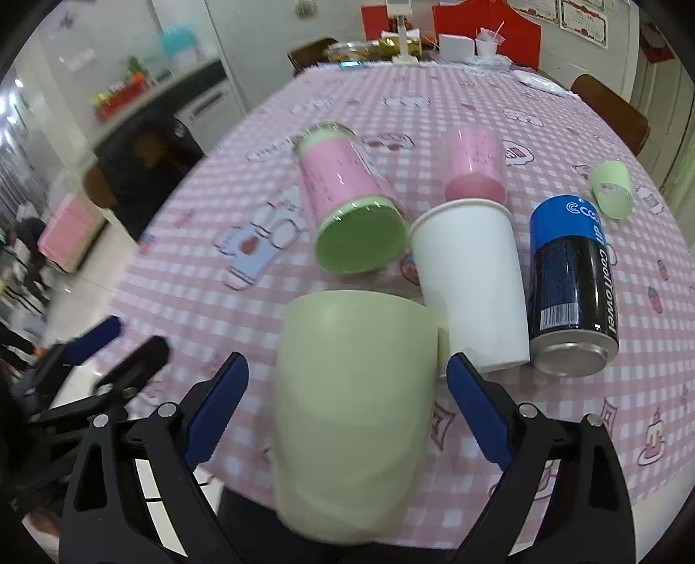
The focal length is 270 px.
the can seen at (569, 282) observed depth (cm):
11.1
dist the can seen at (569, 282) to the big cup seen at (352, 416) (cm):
13.2
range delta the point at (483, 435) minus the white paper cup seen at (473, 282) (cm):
-4.9
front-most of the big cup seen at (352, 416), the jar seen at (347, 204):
big cup
